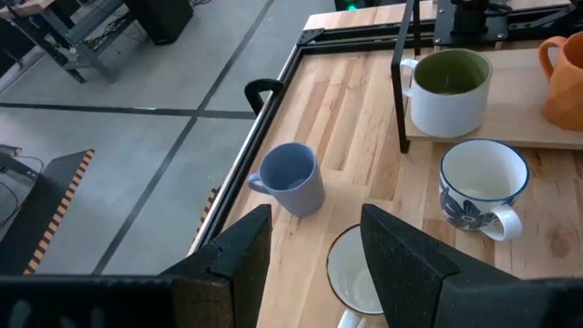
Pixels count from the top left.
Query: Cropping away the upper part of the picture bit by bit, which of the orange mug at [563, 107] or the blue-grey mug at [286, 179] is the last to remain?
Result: The blue-grey mug.
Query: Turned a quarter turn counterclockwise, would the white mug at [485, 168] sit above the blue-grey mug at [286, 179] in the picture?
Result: Yes.
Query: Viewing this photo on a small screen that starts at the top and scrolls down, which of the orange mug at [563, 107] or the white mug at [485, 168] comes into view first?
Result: The orange mug.
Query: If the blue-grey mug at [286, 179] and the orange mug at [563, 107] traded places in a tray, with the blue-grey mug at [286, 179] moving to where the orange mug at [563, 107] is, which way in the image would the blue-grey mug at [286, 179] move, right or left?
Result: Right.
